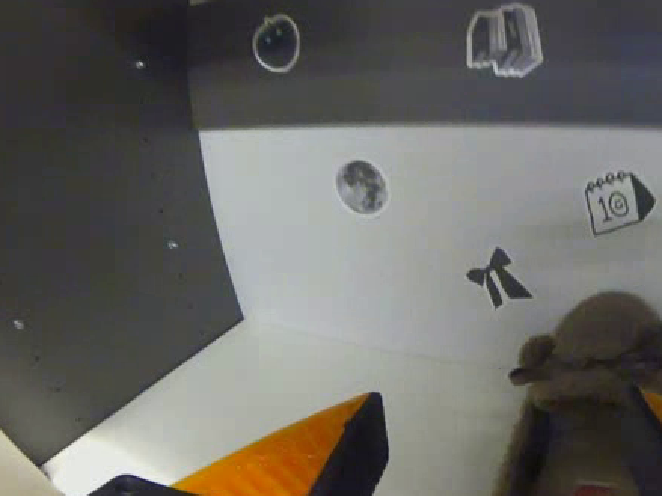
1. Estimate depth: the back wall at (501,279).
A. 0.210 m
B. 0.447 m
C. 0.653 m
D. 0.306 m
D.
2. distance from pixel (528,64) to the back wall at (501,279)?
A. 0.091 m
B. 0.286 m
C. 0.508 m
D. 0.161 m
D.
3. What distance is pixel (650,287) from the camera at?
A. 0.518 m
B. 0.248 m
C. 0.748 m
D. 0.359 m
B.
